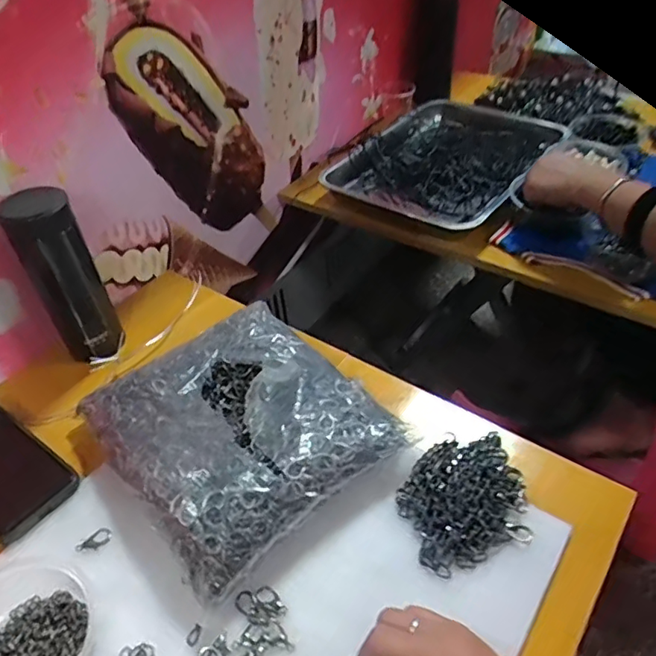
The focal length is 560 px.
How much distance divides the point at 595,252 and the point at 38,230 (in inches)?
25.08

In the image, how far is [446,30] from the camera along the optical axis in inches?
36.91

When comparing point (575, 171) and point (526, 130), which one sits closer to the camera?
point (575, 171)

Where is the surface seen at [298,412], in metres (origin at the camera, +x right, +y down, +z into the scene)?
(-0.027, 0.077, 0.509)

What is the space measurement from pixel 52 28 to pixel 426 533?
58.3 centimetres

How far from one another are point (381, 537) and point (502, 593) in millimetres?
102

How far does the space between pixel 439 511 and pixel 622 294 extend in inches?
14.74

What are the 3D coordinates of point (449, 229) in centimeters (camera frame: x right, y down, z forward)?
(16.1, -13.0, 74.7)

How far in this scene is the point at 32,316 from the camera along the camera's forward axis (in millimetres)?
634

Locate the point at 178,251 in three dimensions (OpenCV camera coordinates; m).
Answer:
(-0.208, -0.106, 0.783)

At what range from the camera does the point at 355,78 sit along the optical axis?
3.101 ft

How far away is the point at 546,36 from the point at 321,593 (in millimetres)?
1273

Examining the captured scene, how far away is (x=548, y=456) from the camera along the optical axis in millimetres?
527

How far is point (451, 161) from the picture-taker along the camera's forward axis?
34.42 inches

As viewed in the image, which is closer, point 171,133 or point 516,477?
point 516,477

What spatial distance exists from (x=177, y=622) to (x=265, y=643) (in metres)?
0.071

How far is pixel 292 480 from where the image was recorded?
0.457m

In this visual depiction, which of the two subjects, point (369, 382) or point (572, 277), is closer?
point (369, 382)

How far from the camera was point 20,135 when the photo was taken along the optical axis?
1.835ft

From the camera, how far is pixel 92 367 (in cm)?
61.8

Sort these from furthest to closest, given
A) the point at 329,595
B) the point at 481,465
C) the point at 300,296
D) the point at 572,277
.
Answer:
1. the point at 300,296
2. the point at 572,277
3. the point at 481,465
4. the point at 329,595

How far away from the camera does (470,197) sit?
32.60 inches

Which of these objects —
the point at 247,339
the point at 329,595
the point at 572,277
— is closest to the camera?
the point at 329,595
